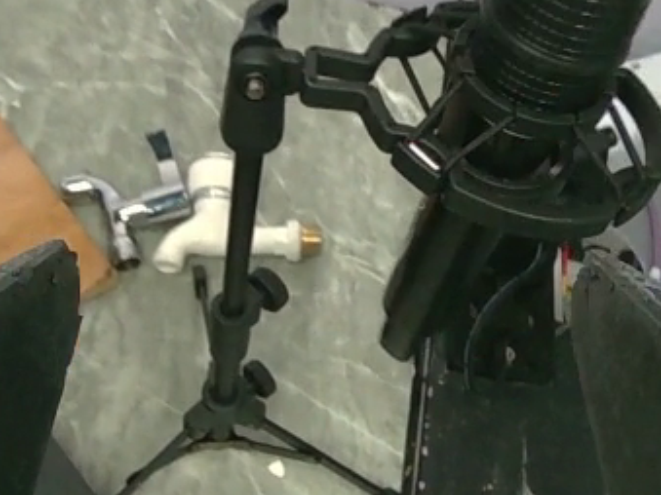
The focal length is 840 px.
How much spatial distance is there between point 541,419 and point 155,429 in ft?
0.77

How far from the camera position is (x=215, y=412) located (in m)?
0.44

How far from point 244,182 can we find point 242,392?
0.18m

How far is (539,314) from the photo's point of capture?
561 millimetres

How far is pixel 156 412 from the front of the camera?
1.670 feet

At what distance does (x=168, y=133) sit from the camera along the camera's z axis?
626 millimetres

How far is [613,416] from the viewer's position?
12.5cm

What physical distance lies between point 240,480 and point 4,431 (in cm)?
38.5

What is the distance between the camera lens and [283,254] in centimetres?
56.6

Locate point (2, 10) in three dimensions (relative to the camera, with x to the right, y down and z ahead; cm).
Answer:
(-26.6, -19.3, 67.5)

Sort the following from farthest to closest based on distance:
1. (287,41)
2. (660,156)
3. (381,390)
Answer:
(287,41) > (381,390) > (660,156)

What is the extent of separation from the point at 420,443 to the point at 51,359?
0.41 meters

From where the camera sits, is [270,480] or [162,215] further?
[162,215]

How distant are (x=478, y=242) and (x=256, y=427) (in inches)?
8.23

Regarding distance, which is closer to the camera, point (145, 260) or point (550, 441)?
point (550, 441)

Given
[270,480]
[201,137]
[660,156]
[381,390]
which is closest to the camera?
[660,156]

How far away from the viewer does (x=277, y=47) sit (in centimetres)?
25.2

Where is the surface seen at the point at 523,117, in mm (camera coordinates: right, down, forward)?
(55, -37, 237)

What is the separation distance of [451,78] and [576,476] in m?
0.34

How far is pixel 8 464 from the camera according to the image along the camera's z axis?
0.12m

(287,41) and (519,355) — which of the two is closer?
(519,355)

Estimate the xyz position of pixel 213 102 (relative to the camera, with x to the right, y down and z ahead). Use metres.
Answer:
(-0.091, -0.114, 0.651)

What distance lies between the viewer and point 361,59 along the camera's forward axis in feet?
0.87
